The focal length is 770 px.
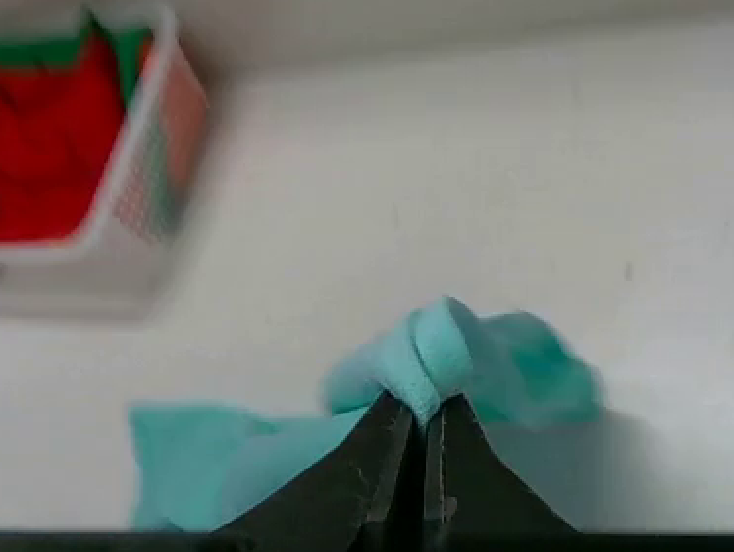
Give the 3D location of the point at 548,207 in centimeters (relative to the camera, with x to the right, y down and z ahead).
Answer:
(13.7, -5.2, 57.1)

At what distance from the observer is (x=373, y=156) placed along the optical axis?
682 millimetres

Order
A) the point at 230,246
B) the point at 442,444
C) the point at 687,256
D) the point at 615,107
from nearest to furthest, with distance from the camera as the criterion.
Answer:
the point at 442,444
the point at 687,256
the point at 615,107
the point at 230,246

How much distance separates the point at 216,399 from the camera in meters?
0.65

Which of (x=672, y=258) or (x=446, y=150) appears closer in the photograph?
(x=672, y=258)

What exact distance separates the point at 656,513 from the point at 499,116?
340 millimetres

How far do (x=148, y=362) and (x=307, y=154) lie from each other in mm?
237

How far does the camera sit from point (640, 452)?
45.9cm

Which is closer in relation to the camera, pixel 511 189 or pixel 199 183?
pixel 511 189

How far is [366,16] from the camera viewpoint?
2.247 feet

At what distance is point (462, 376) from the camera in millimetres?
143

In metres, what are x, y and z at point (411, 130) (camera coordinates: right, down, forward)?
(0.039, -0.125, 0.673)

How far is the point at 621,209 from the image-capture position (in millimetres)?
539

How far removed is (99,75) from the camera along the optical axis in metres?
0.74

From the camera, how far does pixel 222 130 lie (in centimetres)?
79.8

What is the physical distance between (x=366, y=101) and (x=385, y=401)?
0.61 metres

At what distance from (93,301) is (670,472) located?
0.57 m
